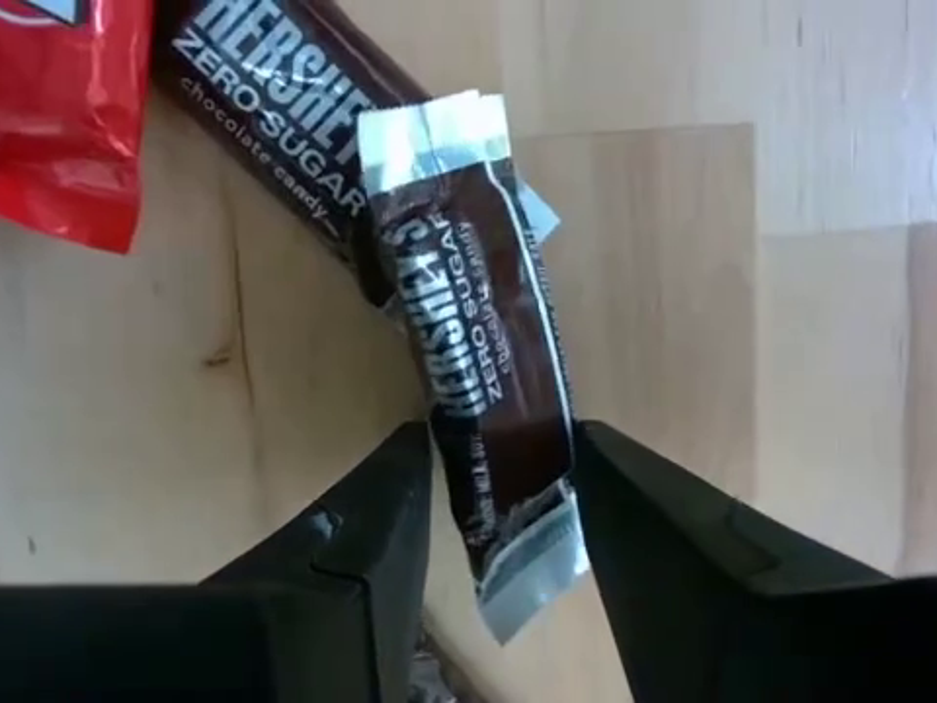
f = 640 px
[request] Suppose the image is mirrored across its horizontal midline. Is the red wrapper seen at x=12, y=98 then left or right of centre?
(A) right
(B) left
[reply] B
[request] To lose sight of the red wrapper seen at x=12, y=98 as quickly as possible by panning, which way should the camera go, left or right?
(A) left
(B) right
[reply] B
[request] Reading the image line by line, starting at the top like a page of text, which of the dark brown-and-silver bar seen at x=465, y=362 or the red wrapper seen at x=12, y=98 comes later?
(A) the red wrapper
(B) the dark brown-and-silver bar
[reply] B
